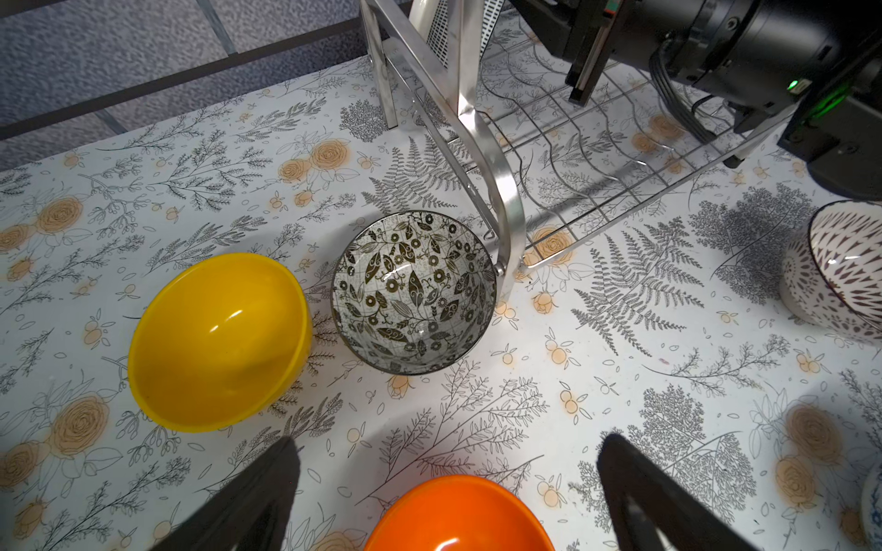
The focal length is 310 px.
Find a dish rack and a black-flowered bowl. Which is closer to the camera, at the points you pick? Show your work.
Dish rack: at (571, 165), depth ≈ 34.2 cm
Black-flowered bowl: at (415, 278), depth ≈ 27.4 cm
Comparison: 27.4 < 34.2
Closer: black-flowered bowl
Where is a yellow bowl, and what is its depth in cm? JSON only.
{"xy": [222, 339], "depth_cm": 24.2}
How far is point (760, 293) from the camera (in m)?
0.287
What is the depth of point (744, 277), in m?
0.293
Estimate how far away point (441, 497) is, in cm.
18.7
